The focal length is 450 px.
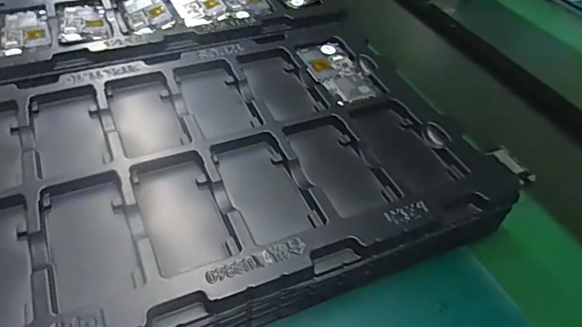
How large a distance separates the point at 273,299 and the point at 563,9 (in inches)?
35.11

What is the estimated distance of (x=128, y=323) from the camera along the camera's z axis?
0.327 metres

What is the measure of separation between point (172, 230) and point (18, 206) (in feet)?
0.474

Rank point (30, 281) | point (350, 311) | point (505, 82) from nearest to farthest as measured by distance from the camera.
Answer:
point (30, 281), point (350, 311), point (505, 82)

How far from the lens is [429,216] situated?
0.434 metres

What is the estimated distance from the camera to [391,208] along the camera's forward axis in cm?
43.3

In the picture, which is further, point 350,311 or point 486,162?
point 486,162

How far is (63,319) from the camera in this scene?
0.324 meters

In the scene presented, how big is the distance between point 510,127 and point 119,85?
74.0 cm

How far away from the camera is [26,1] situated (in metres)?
0.657

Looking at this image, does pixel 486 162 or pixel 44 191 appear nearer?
pixel 44 191

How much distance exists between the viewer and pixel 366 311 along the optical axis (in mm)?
440

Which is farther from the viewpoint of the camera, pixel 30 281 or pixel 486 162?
pixel 486 162

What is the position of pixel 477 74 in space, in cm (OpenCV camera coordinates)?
(37.8, -18.4, 95.4)

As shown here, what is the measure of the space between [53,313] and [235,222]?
16.1 cm

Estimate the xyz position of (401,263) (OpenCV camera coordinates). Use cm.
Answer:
(10.4, 9.6, 45.1)

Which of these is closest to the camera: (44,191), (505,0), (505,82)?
(44,191)

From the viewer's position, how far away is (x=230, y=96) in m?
0.545

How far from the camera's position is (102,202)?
41.3 cm

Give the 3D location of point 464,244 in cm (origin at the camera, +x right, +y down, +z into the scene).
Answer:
(17.3, 8.1, 47.5)

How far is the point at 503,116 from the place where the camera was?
91.8cm

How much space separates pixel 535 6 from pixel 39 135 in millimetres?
997

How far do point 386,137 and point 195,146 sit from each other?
0.226m
